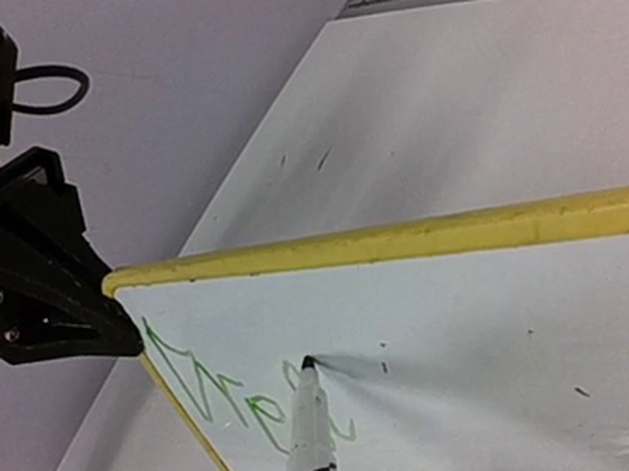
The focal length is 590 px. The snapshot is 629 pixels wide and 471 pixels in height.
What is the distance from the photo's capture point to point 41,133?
54.6 centimetres

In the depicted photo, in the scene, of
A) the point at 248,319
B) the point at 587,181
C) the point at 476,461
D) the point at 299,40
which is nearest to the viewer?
the point at 476,461

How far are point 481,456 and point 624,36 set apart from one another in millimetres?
348

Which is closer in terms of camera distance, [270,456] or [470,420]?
[470,420]

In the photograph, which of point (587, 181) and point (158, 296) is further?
point (587, 181)

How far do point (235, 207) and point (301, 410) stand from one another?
1.601 ft

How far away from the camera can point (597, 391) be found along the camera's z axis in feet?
0.32

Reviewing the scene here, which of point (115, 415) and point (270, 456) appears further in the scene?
point (115, 415)

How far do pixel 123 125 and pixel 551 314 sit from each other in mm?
571

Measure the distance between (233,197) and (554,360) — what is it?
0.53 metres

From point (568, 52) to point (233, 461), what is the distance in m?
0.35

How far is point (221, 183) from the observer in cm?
67.3

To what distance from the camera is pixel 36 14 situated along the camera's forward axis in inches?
20.36

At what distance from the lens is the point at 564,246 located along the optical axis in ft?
0.29

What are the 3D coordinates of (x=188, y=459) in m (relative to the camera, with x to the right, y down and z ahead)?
(-0.101, 0.181, 0.445)

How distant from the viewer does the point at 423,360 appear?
11.9 cm

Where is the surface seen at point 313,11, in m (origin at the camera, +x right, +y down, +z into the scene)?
(-0.001, -0.279, 0.697)

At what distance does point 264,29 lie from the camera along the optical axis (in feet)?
2.18

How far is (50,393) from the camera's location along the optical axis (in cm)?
59.4

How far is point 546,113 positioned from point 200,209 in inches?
16.18

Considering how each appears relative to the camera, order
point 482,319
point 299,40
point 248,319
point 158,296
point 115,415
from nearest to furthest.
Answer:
point 482,319 → point 248,319 → point 158,296 → point 115,415 → point 299,40

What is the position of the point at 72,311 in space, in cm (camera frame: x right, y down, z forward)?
(-9.0, 2.8, 20.7)

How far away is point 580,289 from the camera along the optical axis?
0.09m
